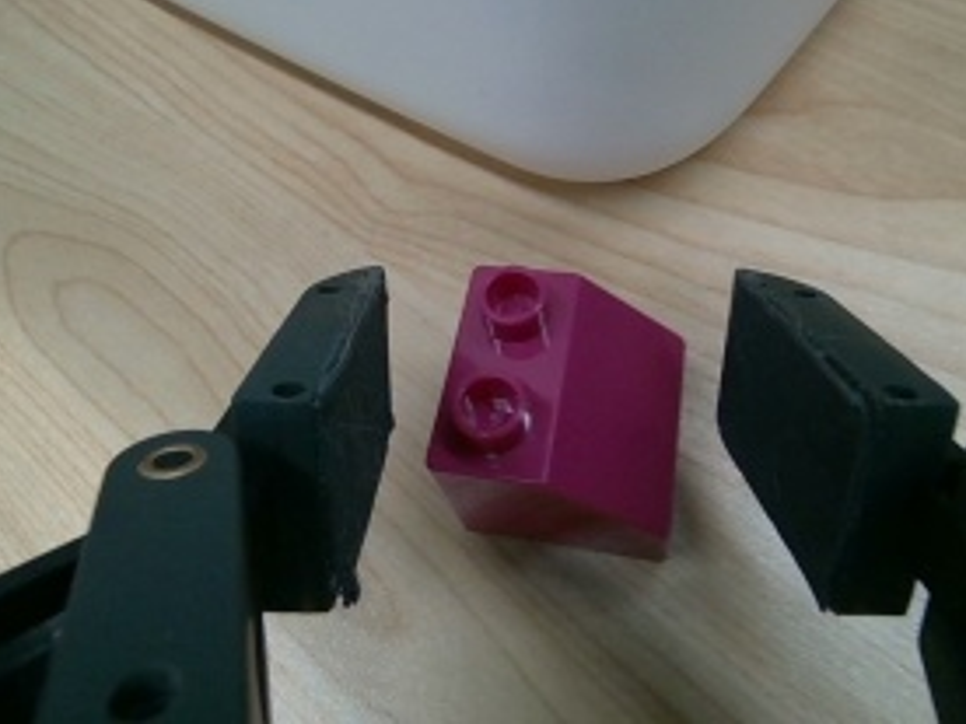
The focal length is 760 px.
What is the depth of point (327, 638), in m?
0.11
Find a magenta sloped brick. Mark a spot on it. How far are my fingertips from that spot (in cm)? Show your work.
Where the fingertips would meet: at (555, 348), depth: about 11.2 cm
Magenta sloped brick: at (561, 410), depth: about 9.8 cm
Forward = object depth - fingertip depth = 9.8 - 11.2 = -1.4 cm
Right of the fingertips: about 0.0 cm
Down from the fingertips: about 0.7 cm
Straight-line distance = sqrt(forward^2 + right^2 + down^2) = sqrt((-1.4)^2 + 0.0^2 + 0.7^2) = 1.6 cm
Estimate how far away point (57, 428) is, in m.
0.14
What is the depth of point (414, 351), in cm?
13.8
